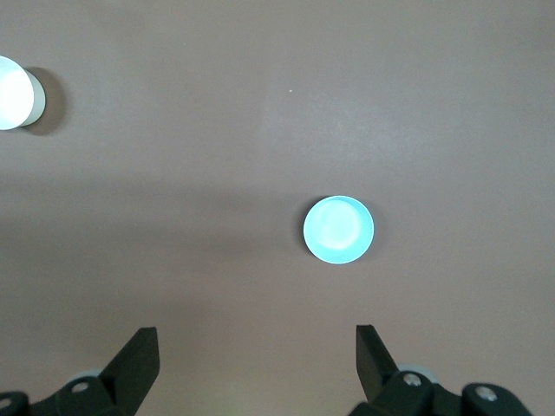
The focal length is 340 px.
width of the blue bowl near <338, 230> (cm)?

12.3 centimetres.

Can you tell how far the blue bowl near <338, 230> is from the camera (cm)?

60.3 centimetres.

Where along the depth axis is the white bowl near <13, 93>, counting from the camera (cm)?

57.1 centimetres.

